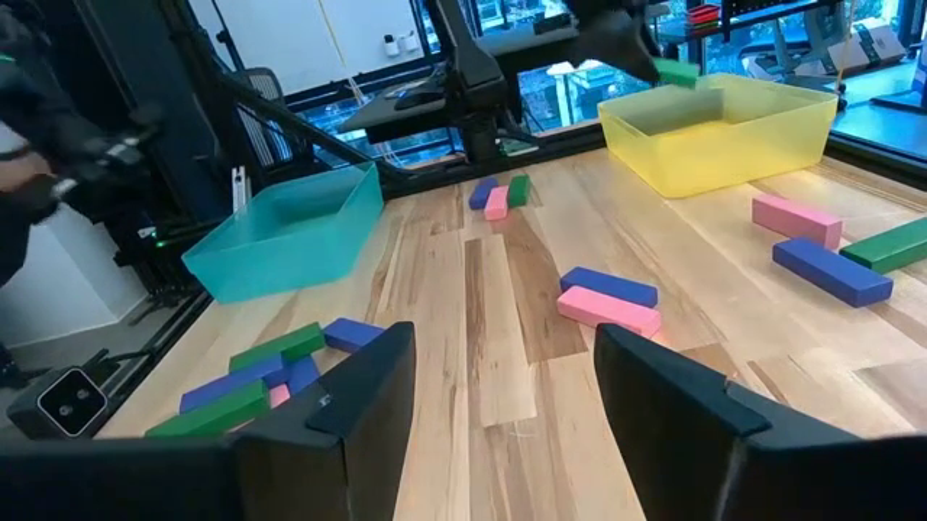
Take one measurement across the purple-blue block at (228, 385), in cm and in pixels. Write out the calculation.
Actual size ≈ 7.8 cm
Edge pixels: (181, 402), (287, 366)
Size in pixels = √((287 - 181)² + (402 - 366)²) = 112 px
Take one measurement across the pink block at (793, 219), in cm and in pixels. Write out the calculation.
Actual size ≈ 7.3 cm
Edge pixels: (752, 206), (839, 235)
Size in pixels = √((839 - 752)² + (235 - 206)²) = 92 px
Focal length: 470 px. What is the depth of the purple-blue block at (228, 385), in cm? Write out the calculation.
Distance from the camera = focal length · actual size / size in pixels = 470 · 7.8 / 112 = 32.7 cm
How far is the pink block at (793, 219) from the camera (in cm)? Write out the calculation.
Distance from the camera = focal length · actual size / size in pixels = 470 · 7.3 / 92 = 37.3 cm
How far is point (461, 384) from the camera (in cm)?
33.2
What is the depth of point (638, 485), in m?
0.087
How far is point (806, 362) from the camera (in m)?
0.276
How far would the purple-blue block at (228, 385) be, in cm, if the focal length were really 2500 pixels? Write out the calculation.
Distance from the camera = focal length · actual size / size in pixels = 2500 · 7.8 / 112 = 174.1 cm
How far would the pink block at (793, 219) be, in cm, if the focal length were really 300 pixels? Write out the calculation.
Distance from the camera = focal length · actual size / size in pixels = 300 · 7.3 / 92 = 23.8 cm
